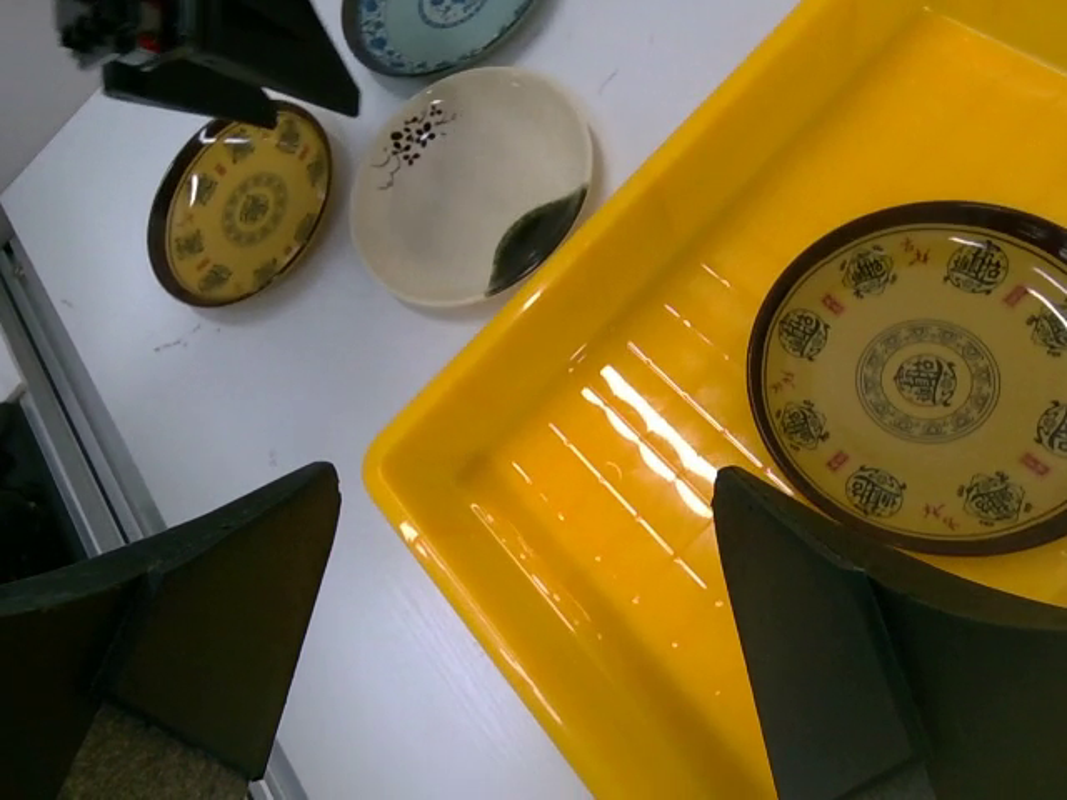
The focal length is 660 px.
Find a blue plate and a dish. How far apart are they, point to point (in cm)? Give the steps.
Blue plate: at (402, 37), depth ≈ 43.2 cm
Dish: at (472, 182), depth ≈ 38.8 cm
Offset in the image plane ≈ 12.4 cm
Depth offset = 43.2 - 38.8 = 4.4 cm
Distance = √(offset in the image plane² + depth offset²) = √(12.4² + 4.4²) = 13.2 cm
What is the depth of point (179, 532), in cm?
9.9
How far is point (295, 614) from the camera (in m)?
0.12
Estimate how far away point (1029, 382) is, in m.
0.27
